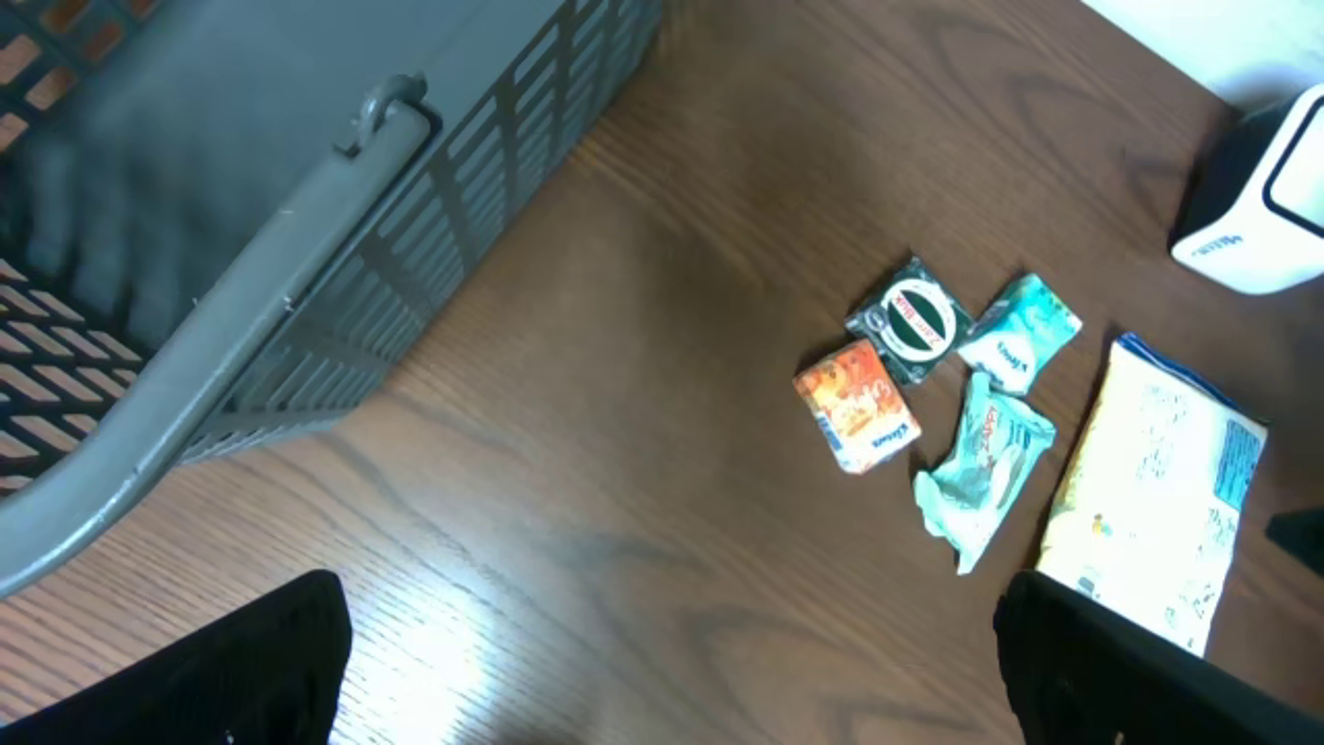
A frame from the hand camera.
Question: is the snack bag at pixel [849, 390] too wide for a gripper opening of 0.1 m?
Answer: No.

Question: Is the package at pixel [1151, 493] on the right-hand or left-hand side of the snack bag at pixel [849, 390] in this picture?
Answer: Right.

